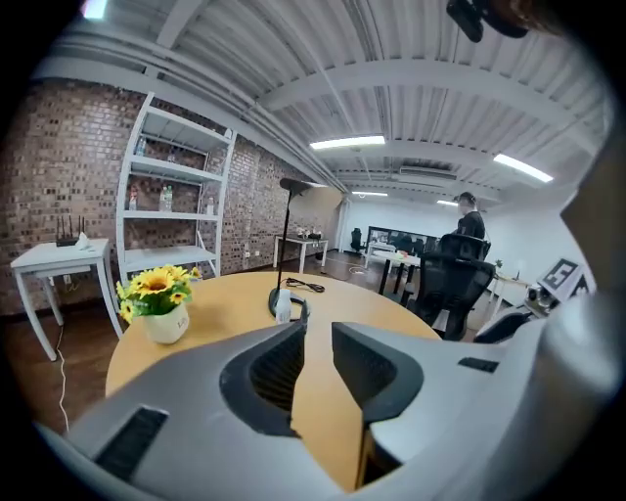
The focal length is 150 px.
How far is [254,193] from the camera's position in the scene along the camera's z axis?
8.072 ft

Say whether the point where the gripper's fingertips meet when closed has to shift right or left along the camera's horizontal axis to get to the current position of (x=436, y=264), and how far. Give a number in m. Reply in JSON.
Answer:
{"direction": "right", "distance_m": 0.799}

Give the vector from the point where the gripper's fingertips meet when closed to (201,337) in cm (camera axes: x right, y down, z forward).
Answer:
(-30.6, 18.2, 18.0)

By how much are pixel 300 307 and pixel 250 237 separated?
2363mm

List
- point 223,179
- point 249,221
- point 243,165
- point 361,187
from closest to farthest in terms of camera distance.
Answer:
point 223,179 → point 243,165 → point 249,221 → point 361,187

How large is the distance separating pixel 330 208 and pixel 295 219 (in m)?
3.351

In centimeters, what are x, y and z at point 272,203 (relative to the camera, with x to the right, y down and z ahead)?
(-88.8, -88.7, 288.1)

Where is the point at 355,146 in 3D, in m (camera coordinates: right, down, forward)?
(0.687, -1.746, 2.240)

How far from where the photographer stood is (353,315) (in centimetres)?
52.5

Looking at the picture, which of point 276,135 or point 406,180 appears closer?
point 276,135

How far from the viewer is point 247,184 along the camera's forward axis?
2288mm

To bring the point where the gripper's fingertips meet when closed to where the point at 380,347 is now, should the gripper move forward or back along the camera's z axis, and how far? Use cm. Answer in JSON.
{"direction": "back", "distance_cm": 4.7}

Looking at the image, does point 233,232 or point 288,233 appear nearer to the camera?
point 233,232

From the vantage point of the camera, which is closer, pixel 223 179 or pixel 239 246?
pixel 223 179

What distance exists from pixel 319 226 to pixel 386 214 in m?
2.508

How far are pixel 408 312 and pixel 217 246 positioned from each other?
5.795ft

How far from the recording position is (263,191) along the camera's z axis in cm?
261.7

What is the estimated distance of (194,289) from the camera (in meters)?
0.489

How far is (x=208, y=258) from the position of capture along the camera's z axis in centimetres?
138.5

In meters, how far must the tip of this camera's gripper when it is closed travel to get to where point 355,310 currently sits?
0.520

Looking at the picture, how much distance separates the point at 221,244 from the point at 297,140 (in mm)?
2240

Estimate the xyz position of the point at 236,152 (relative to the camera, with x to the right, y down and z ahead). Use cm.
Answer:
(-126.4, -149.7, 194.2)

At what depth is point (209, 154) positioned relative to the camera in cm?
157.8

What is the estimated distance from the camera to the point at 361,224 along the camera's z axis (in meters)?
5.347

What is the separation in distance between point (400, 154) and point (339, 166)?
208.4cm

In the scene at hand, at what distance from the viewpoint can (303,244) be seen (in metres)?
2.823

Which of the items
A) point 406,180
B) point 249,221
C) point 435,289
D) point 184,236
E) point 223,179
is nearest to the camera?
point 435,289
